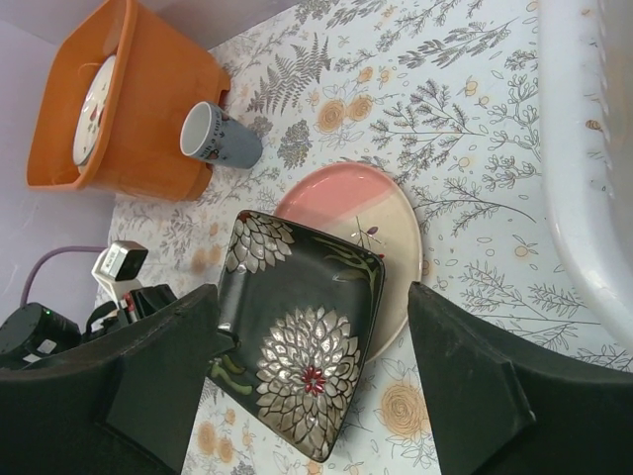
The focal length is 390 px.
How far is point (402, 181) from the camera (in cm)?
36.6
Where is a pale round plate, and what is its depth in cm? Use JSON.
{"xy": [86, 133], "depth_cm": 73.3}
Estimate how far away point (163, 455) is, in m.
0.098
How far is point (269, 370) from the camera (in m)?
0.392
